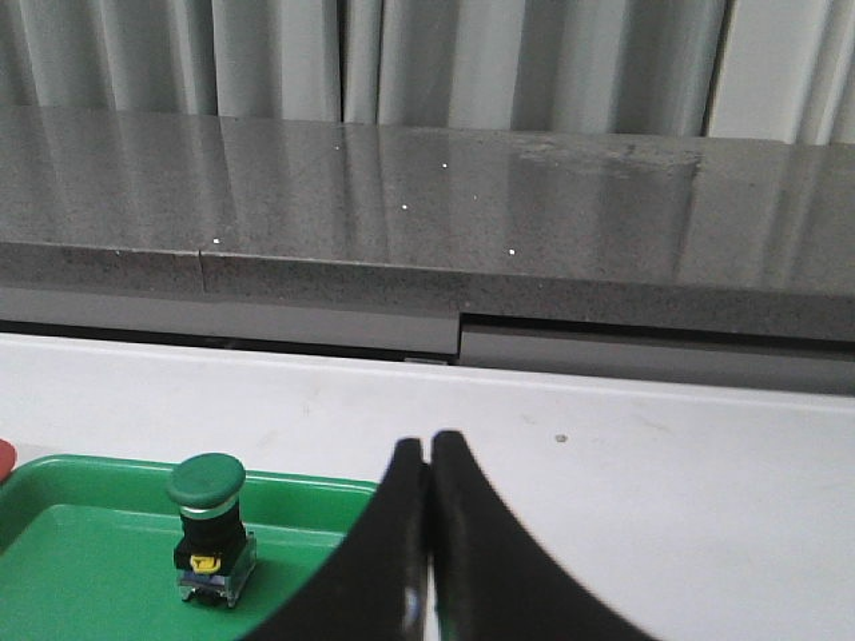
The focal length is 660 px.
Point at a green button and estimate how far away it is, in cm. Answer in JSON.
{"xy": [206, 480], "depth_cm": 33.3}
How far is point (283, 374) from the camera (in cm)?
56.8
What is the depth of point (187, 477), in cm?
33.5
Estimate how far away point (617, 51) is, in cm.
100.9
